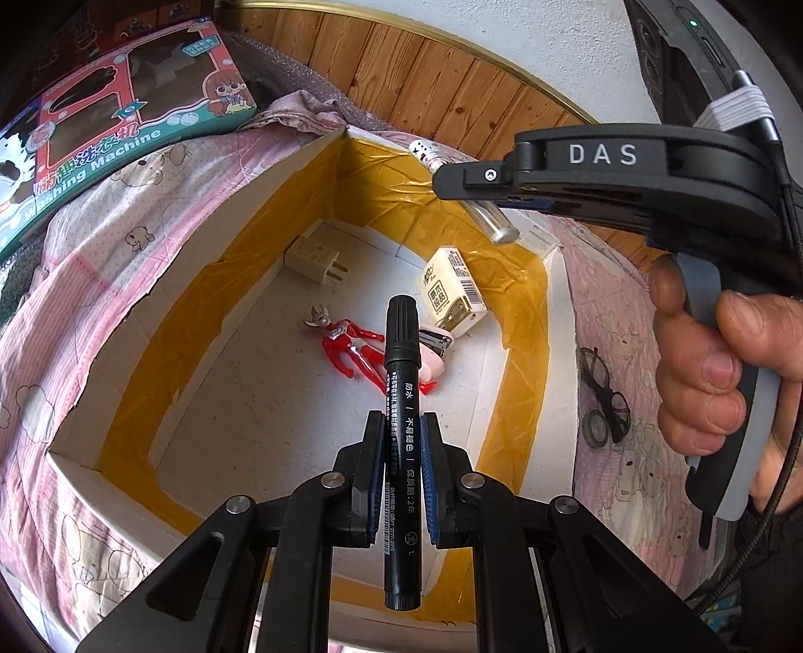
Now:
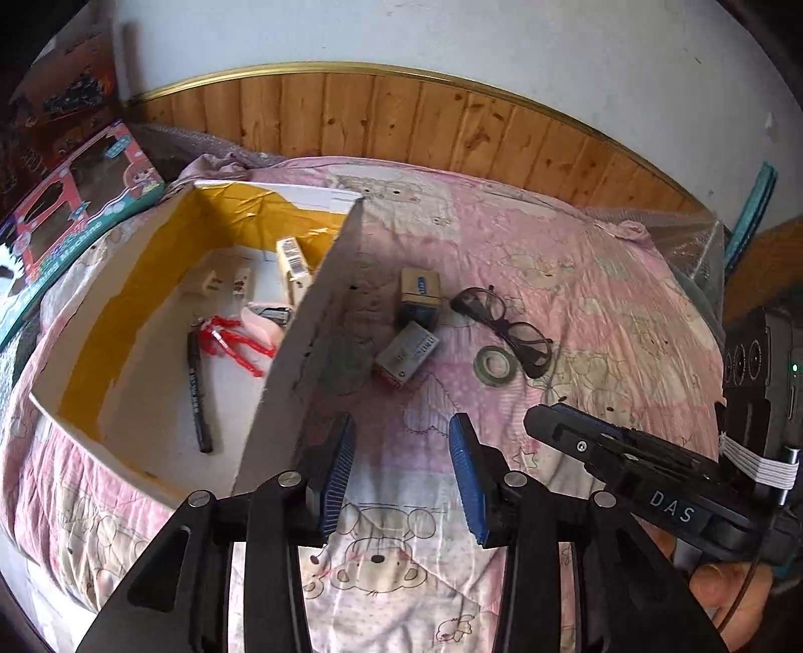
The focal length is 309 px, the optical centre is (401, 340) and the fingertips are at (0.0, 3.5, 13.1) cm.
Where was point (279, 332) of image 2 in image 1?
[441, 367]
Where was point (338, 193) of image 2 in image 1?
[537, 228]
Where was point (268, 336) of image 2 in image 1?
[429, 370]
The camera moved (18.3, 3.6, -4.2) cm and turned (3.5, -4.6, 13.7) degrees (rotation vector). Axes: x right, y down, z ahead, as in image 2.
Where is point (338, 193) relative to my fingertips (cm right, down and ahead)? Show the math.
Match in image 1: (537, 228)
Lens distortion: too large to triangulate
Depth ≈ 28.6 cm
Right of the camera ≈ -6.4 cm
Down from the camera ≈ -15.0 cm
From the fingertips = (right, down, depth) − fingertips = (-6.4, -15.0, 28.6) − (0.0, 3.5, 13.1) = (-6.4, -18.5, 15.5) cm
Between the fingers? no
